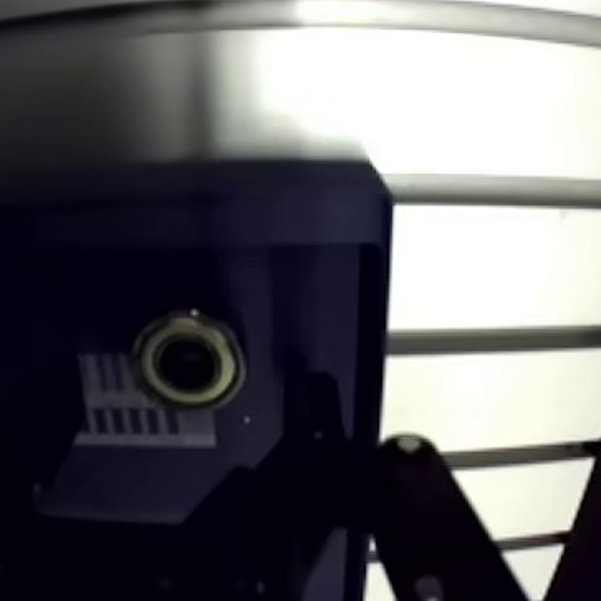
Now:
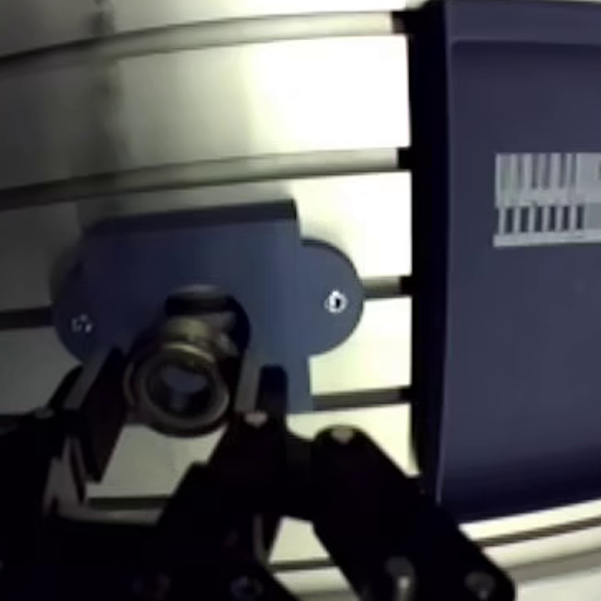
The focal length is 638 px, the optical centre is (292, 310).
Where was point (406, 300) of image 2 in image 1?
hidden
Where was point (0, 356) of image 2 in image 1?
out of view
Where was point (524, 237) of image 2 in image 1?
[106, 437]
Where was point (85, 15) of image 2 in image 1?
out of view
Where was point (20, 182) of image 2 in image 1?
out of view
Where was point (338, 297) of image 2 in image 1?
out of view
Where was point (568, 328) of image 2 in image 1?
hidden
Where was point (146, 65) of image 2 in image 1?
out of view
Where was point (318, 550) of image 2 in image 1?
out of view
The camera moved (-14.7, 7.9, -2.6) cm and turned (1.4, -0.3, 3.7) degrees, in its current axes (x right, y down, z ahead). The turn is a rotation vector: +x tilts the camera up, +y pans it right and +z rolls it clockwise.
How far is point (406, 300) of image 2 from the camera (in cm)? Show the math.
Match in image 1: hidden, so can't triangulate
Depth by eye ≈ 24.6 cm
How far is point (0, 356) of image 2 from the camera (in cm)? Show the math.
Match in image 1: out of view, so can't triangulate
Depth by eye ≈ 24.9 cm
